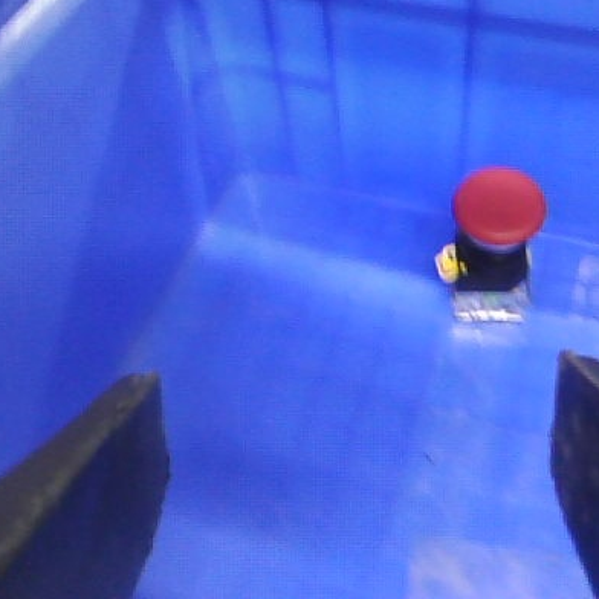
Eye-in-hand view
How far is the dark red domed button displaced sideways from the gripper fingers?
right by 6.0 centimeters
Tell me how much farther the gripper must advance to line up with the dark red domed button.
19.7 centimeters
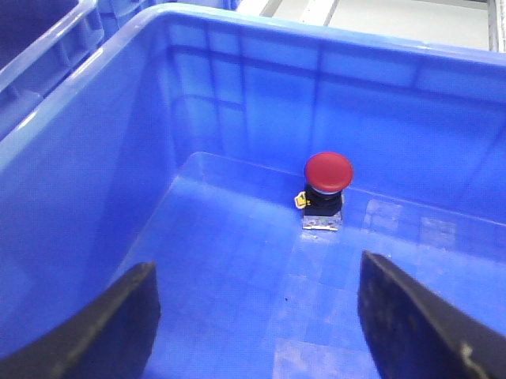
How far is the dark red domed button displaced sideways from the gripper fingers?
right by 5.7 centimeters
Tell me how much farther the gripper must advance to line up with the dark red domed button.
19.5 centimeters
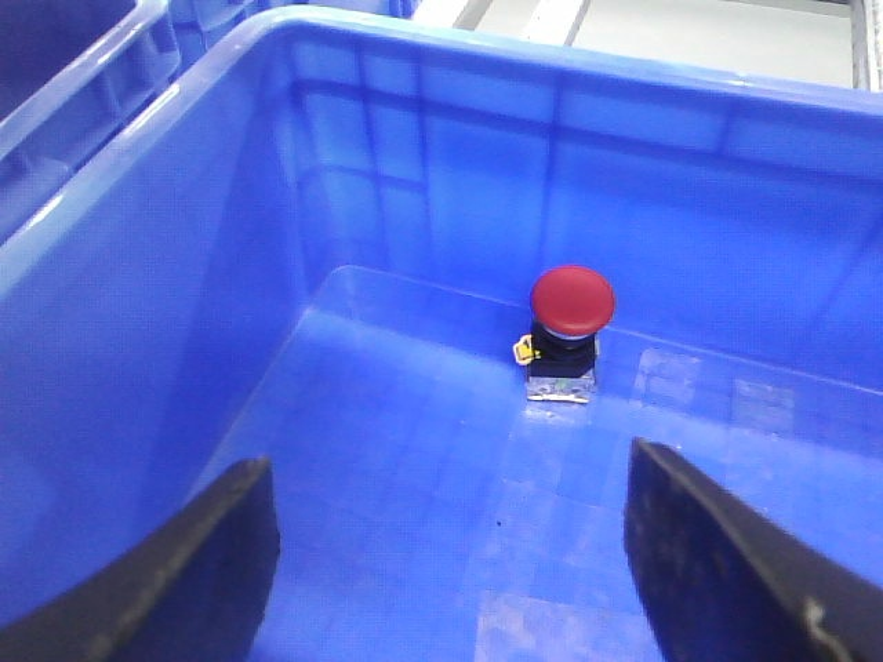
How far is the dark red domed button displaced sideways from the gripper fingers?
right by 5.7 centimeters
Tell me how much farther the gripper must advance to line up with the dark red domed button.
19.6 centimeters
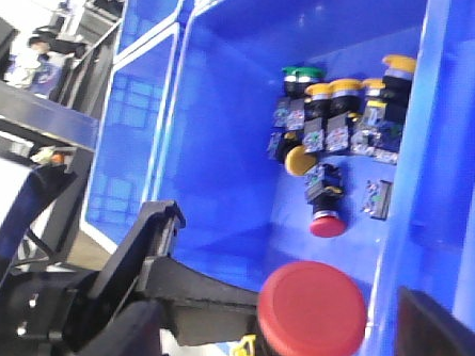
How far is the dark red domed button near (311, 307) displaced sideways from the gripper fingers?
right by 1.2 centimeters
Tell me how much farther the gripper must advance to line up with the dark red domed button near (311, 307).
5.5 centimeters
